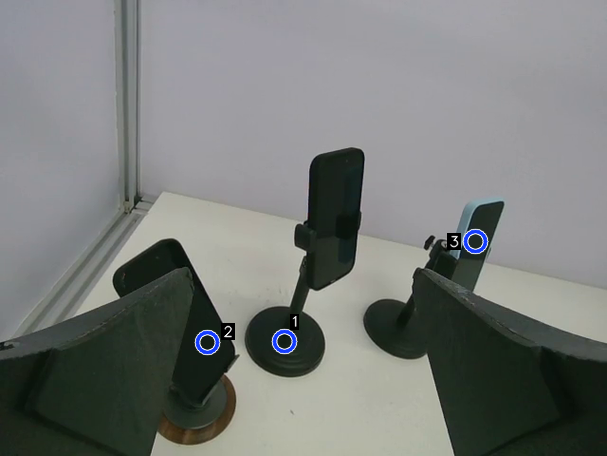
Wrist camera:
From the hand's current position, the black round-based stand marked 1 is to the left.
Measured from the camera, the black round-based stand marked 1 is 19.7 inches away.
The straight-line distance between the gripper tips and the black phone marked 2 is 10.3 inches.
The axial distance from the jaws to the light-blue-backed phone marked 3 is 7.7 inches.
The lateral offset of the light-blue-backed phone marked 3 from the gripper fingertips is 8.1 inches to the right.
